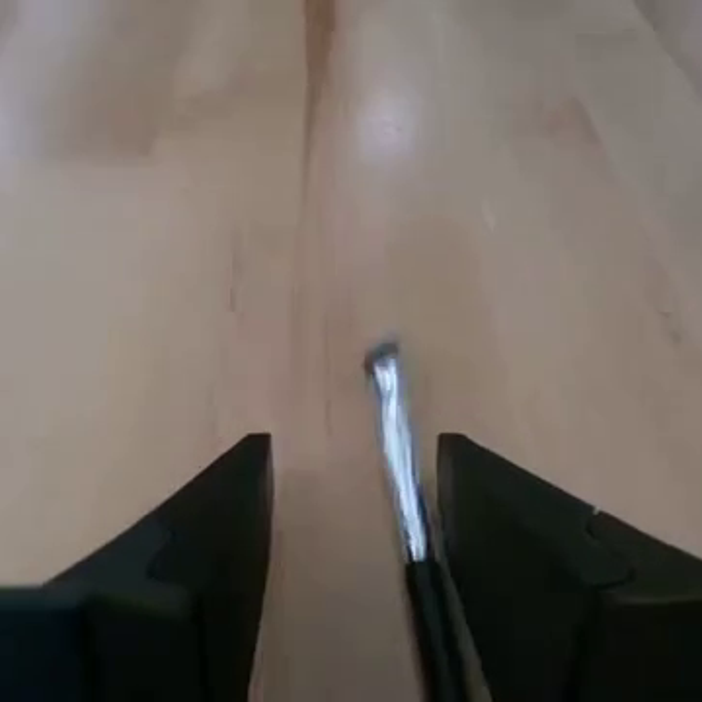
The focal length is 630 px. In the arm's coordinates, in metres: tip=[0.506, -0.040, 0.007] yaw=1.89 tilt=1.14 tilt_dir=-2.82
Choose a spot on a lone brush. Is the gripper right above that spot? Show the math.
Lone brush: pixel (396, 447)
Going straight down, the gripper lands at: (355, 496)
Offset right in the picture ≈ 0.009 m
Offset up in the picture ≈ 0.010 m
Picture right, in the arm's axes = (cos(yaw), sin(yaw)) = (cos(1.89), sin(1.89)) = (-0.314, 0.949)
Picture up, in the arm's axes = (-sin(yaw), cos(yaw)) = (-0.949, -0.314)
Move = offset right × picture right + offset up × picture up = 0.009 × (-0.314, 0.949) + 0.010 × (-0.949, -0.314) = (-0.012, 0.005) m
Target = tip + move = (0.506, -0.040) + (-0.012, 0.005) = (0.494, -0.035) m
Distance to move = √((-0.012)² + 0.005²) = 0.013 m
Lined up (within 0.02 m)? 0.013 < 0.02, so yes
